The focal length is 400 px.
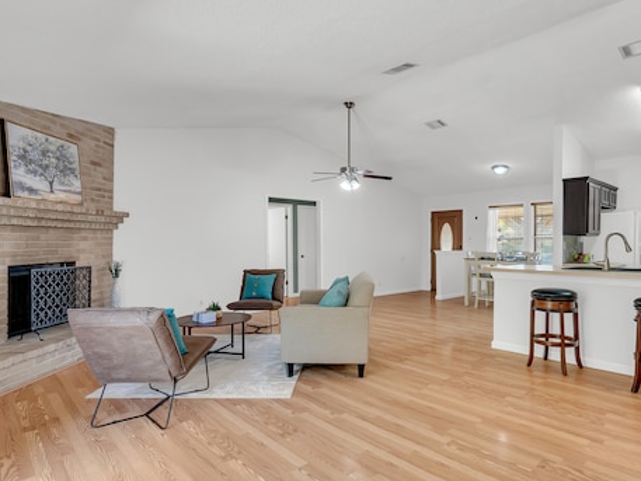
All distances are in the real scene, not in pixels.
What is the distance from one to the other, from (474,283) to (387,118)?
3.87 m

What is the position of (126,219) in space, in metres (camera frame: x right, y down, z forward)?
(-2.69, -0.29, 5.83)

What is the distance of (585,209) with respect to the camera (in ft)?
16.4

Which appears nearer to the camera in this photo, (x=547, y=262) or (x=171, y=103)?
(x=171, y=103)

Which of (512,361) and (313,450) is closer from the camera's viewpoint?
(313,450)

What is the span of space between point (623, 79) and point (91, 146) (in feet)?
20.8

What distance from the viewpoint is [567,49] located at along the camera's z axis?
12.3ft

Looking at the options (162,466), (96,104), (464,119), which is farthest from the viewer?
(464,119)

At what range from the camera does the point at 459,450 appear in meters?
2.33

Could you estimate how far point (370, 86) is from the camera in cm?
475

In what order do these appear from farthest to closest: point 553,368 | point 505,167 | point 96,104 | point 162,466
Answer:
point 505,167, point 96,104, point 553,368, point 162,466

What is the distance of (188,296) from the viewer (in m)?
6.29

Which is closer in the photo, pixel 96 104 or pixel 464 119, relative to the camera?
pixel 96 104

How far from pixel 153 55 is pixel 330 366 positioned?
10.5 ft

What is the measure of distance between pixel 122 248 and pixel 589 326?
581 centimetres

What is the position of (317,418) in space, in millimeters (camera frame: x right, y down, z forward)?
(-10, 1268, 2834)

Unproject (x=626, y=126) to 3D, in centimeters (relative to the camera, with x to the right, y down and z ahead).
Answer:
(414, -153, 513)

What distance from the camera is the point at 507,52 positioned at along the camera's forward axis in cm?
397

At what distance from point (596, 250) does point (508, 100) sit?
9.60 feet

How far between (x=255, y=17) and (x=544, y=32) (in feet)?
8.65

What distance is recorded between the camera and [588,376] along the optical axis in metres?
3.49

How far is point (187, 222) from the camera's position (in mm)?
6295

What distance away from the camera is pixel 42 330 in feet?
14.9
